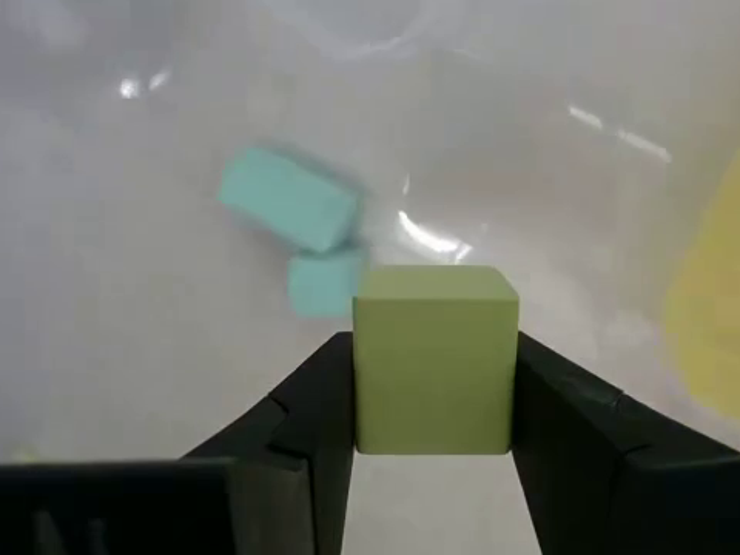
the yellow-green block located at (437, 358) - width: 2.9 cm
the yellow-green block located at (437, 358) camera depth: 8.9 cm
